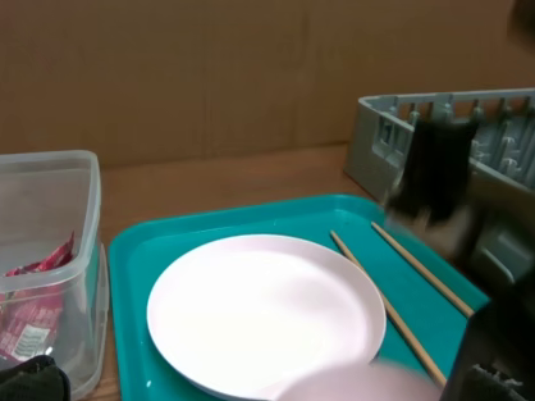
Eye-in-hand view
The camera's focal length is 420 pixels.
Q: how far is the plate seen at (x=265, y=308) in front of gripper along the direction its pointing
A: The plate seen at (x=265, y=308) is 21.5 cm ahead.
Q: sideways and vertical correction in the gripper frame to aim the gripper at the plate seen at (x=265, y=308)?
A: It's 0.3 cm right and 13.9 cm down.
